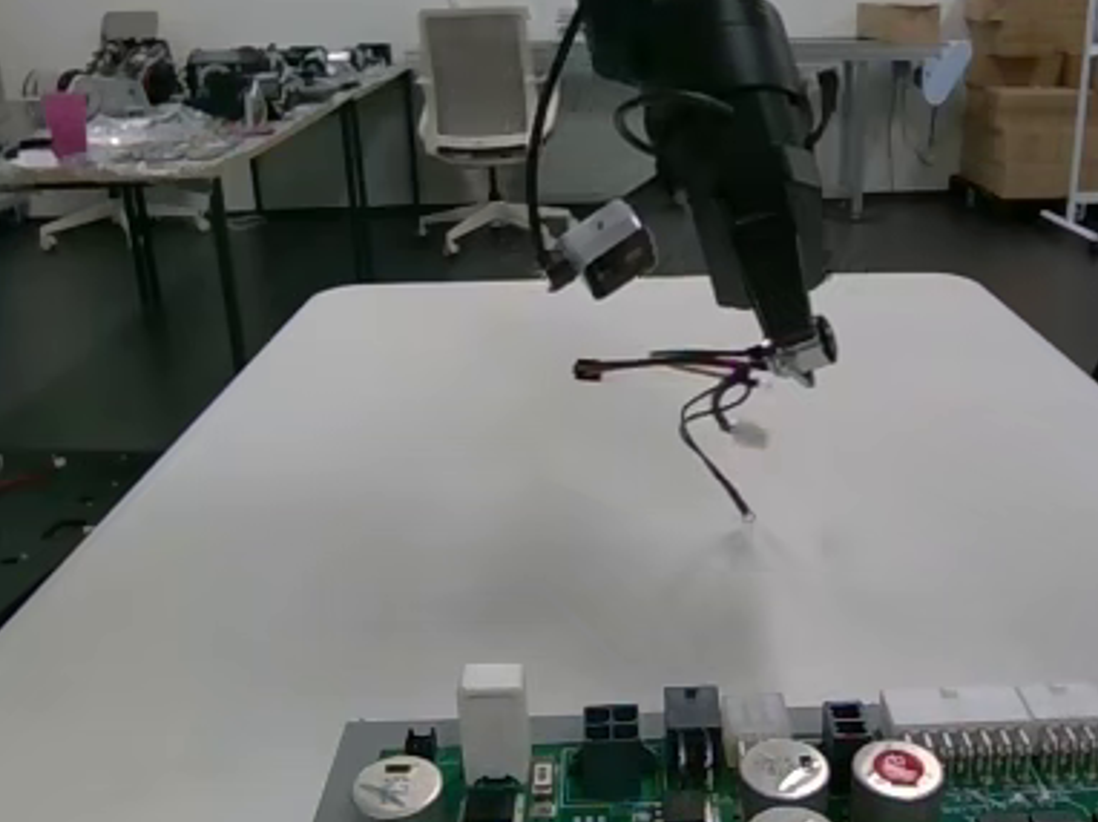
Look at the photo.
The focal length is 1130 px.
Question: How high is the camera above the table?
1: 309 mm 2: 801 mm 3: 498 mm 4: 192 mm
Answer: 1

